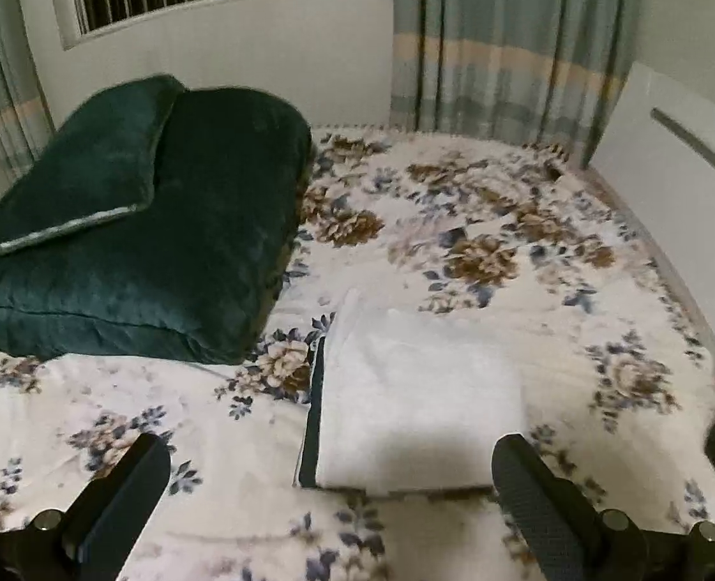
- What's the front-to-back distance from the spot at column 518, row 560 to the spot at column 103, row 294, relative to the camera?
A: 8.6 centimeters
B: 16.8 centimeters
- B
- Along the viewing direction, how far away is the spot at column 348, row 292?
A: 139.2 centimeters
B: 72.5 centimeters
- B
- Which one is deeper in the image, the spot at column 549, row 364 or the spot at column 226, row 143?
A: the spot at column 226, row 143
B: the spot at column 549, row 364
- A
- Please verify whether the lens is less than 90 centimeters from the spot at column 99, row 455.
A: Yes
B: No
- A
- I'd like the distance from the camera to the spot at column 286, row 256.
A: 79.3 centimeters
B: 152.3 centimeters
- A
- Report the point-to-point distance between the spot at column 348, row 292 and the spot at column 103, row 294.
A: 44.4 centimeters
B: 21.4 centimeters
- A
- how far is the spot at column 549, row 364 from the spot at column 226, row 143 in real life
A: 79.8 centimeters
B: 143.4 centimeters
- A
